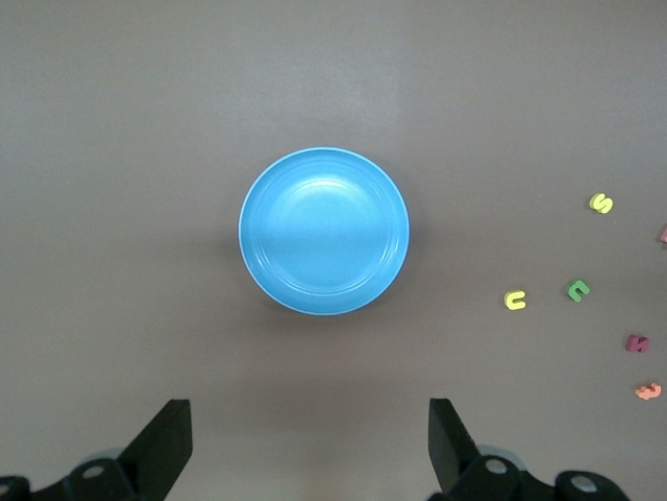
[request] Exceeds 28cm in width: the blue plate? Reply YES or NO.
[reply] NO
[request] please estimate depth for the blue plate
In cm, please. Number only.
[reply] 48.1
